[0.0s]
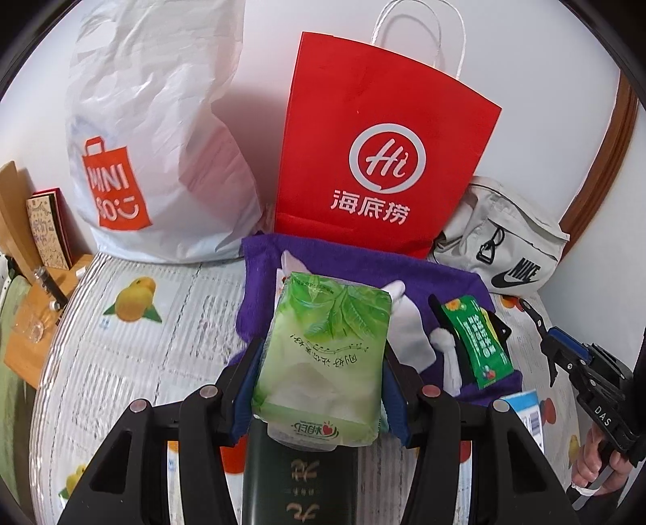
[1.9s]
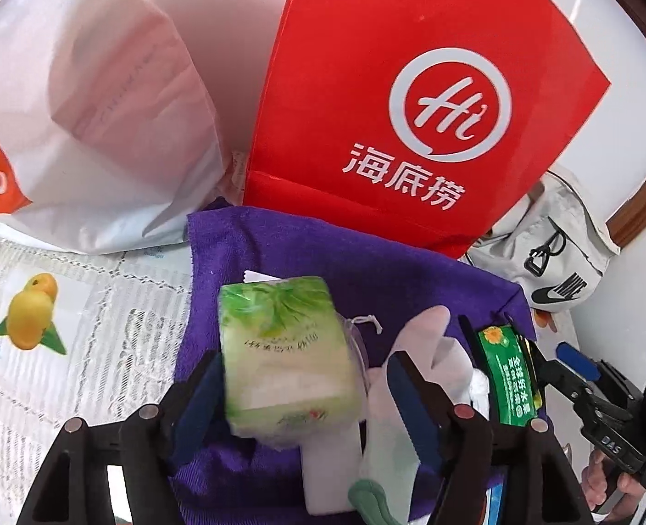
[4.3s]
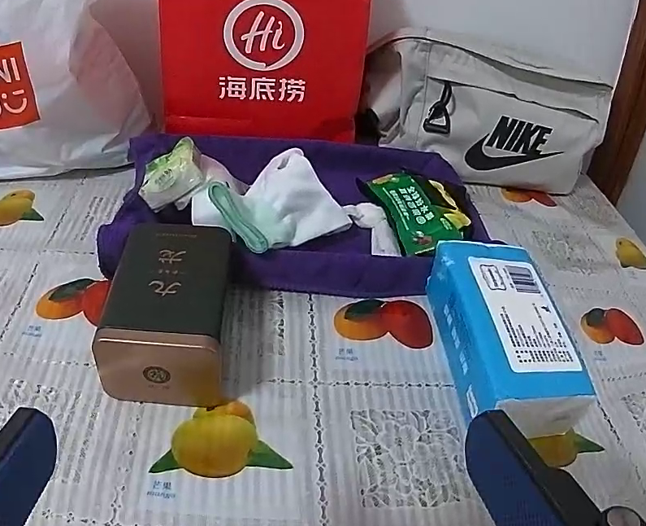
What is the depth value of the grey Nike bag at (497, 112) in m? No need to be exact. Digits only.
0.56
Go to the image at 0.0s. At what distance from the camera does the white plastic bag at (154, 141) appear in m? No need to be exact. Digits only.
0.14
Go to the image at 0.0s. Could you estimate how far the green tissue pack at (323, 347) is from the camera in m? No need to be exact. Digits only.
0.10
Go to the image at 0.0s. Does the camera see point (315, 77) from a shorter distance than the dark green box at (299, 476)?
No.
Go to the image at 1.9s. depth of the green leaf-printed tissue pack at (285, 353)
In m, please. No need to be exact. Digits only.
0.11
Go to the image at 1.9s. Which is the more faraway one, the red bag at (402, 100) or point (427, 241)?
point (427, 241)
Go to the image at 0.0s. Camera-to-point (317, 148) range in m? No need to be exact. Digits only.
0.23
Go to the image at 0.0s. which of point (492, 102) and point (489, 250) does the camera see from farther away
point (489, 250)
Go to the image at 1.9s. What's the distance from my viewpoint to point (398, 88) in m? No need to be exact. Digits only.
0.14
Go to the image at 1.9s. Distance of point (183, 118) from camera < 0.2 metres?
Yes.
